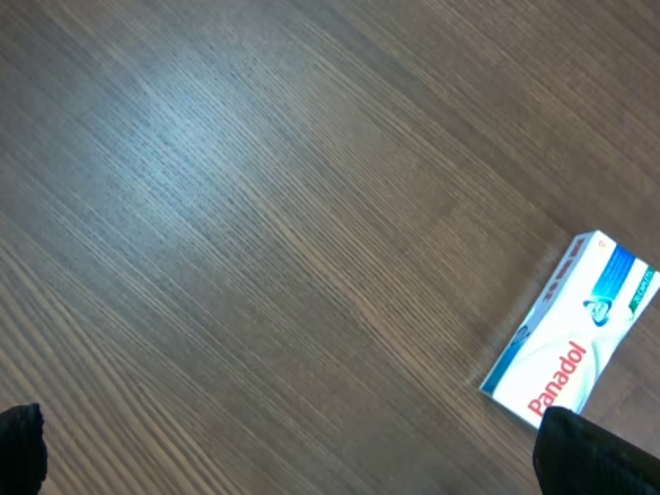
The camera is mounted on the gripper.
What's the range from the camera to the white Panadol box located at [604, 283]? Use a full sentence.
Seen from the camera, the white Panadol box located at [604, 283] lies at a depth of 300 mm.
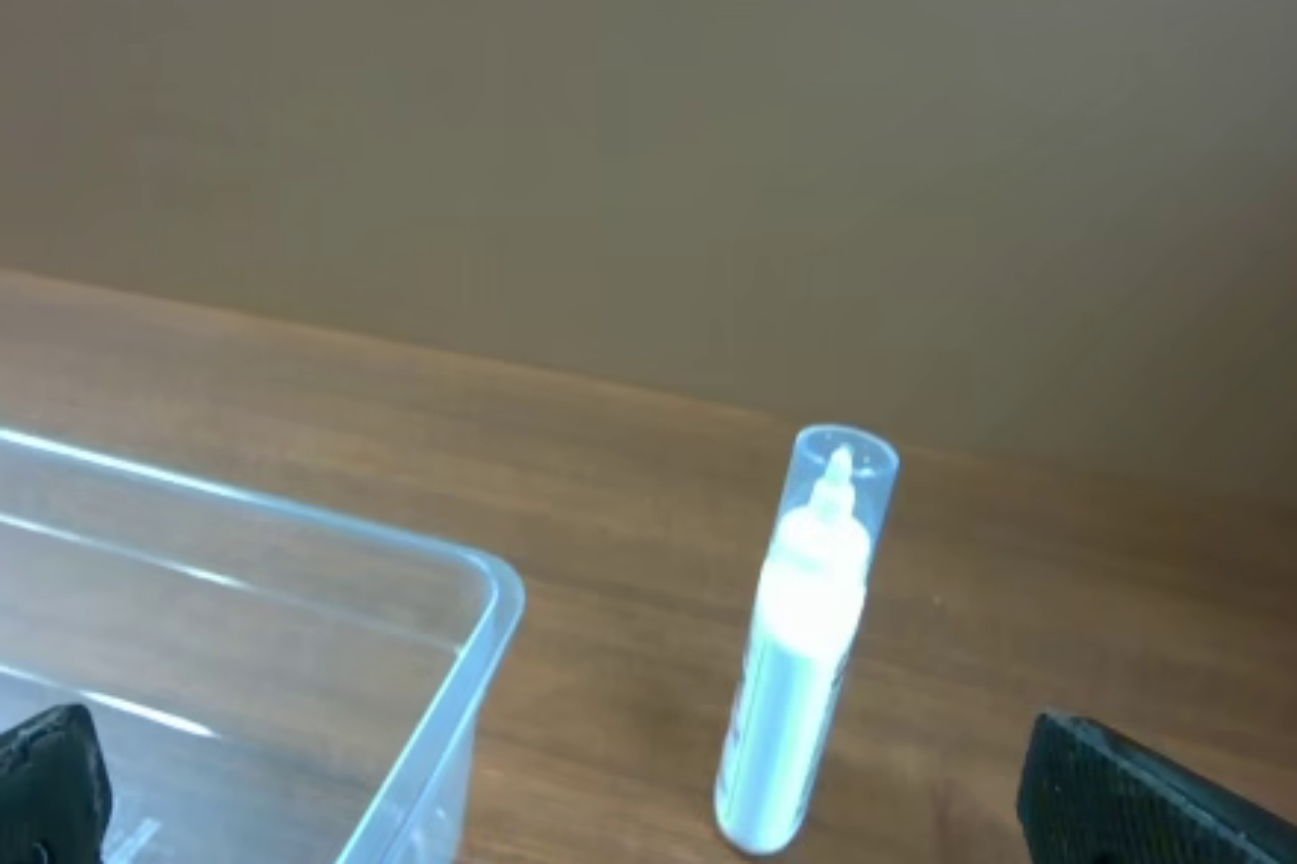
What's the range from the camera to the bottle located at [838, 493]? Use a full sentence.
Seen from the camera, the bottle located at [838, 493] lies at a depth of 269 mm.
